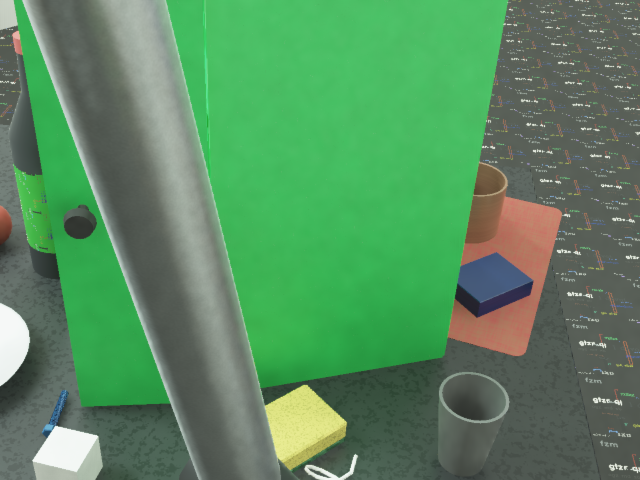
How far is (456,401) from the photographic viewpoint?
837 mm

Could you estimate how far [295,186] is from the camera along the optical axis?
0.775 metres

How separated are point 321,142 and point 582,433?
0.415 m

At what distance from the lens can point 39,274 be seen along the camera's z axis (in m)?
1.053

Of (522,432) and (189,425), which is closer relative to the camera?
(189,425)

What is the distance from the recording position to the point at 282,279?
2.738 feet

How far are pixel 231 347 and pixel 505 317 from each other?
0.587 m

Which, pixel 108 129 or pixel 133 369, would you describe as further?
pixel 133 369

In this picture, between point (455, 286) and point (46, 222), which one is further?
point (46, 222)

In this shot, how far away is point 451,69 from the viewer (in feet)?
2.457

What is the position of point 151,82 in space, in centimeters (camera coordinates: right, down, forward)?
(-7.5, -7.0, 38.1)

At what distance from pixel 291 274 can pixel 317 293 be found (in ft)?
0.132

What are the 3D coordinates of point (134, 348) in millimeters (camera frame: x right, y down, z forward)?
(-182, 107, 837)

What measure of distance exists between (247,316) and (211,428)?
30.5 cm

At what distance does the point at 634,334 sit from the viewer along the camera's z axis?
92.70 inches

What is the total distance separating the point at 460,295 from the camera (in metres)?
1.039

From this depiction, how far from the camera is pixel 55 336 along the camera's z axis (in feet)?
3.166
